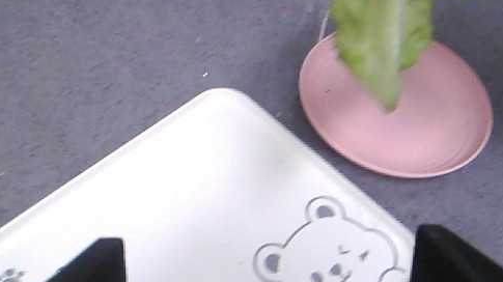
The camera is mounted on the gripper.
What's the left-right separation from the fingertips to the tray at [155, 231]? I need it in mm. A rough figure will do.

left by 92 millimeters

What's the horizontal offset of the leaf at [392, 2] from the tool tip in this view? I need it in mm. A rough figure will do.

right by 80 millimeters

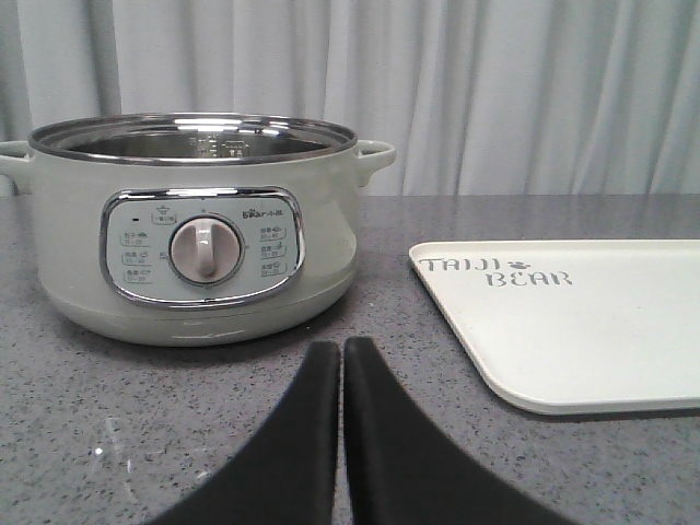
What's the left-right separation from the fingertips to the round dial at [205, 248]? I need it in mm. A rough figure will do.

left by 72 millimeters

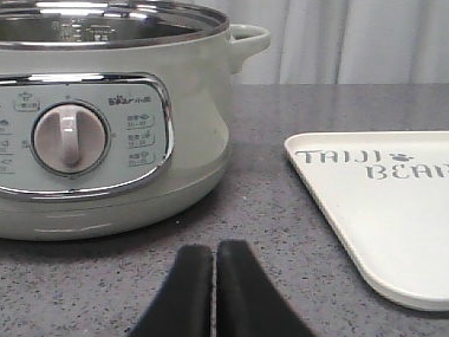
What's the left-right separation from the fingertips to the round dial at [67, 138]? I need it in mm. A rough figure will do.

left by 74 millimeters

